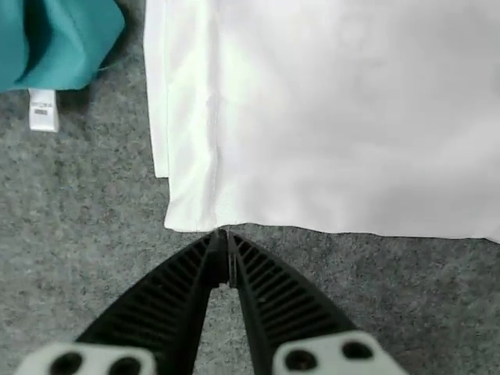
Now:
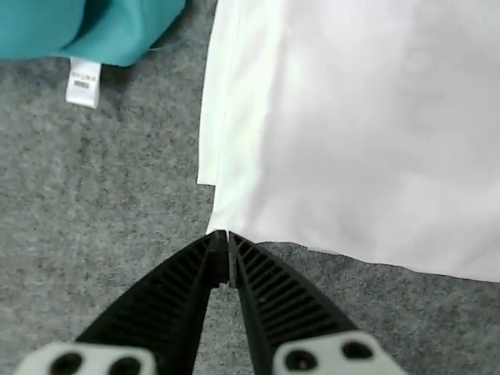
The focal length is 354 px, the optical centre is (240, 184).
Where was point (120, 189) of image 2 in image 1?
[100, 204]
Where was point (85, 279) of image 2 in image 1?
[83, 294]
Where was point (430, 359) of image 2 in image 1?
[438, 334]
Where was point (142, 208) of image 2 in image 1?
[123, 220]
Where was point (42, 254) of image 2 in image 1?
[39, 275]
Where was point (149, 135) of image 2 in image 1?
[117, 149]
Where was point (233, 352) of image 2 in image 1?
[236, 349]
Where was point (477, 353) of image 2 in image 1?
[486, 323]
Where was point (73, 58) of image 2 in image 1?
[30, 89]
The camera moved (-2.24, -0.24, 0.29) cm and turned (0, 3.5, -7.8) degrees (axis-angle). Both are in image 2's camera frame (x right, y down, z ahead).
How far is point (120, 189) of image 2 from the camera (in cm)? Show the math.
Match in image 1: (100, 204)
Lens distortion: small
With the camera's turn undone = (100, 204) rotated by (0, -3.5, 7.8) degrees = (73, 183)
Shift in x = 73 − 120 = -47 px
Pixels from centre = 73 − 240 = -167 px
Depth = (focal length × move right − pixels from centre × move ahead) / shift = (354 × (-2.24) − (-167) × 0.29) / (-47) = (-792.96 − (-48.43)) / (-47) = -744.53 / (-47) = 15.8 cm
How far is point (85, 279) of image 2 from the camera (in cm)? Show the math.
Match in image 1: (83, 294)
Lens distortion: small
With the camera's turn undone = (83, 294) rotated by (0, -3.5, 7.8) degrees = (42, 273)
Shift in x = 42 − 85 = -43 px
Pixels from centre = 42 − 240 = -198 px
Depth = (focal length × move right − pixels from centre × move ahead) / shift = (354 × (-2.24) − (-198) × 0.29) / (-43) = (-792.96 − (-57.42)) / (-43) = -735.54 / (-43) = 17.1 cm
